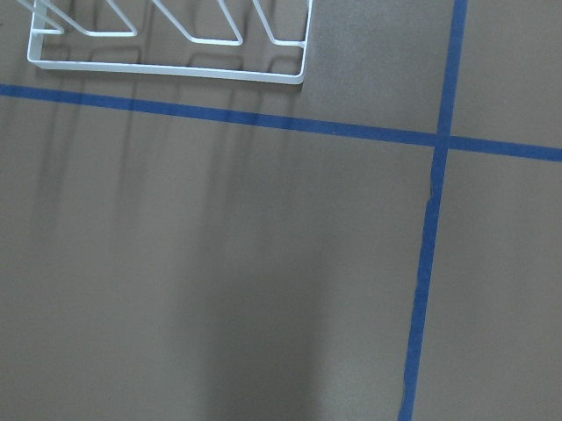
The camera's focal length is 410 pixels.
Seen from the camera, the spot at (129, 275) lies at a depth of 12.8 in.
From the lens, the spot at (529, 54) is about 12.0 in away.
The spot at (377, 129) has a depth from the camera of 12.3 in.
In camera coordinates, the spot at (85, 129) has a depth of 13.3 in.
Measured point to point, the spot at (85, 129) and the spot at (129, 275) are 5.0 in apart.
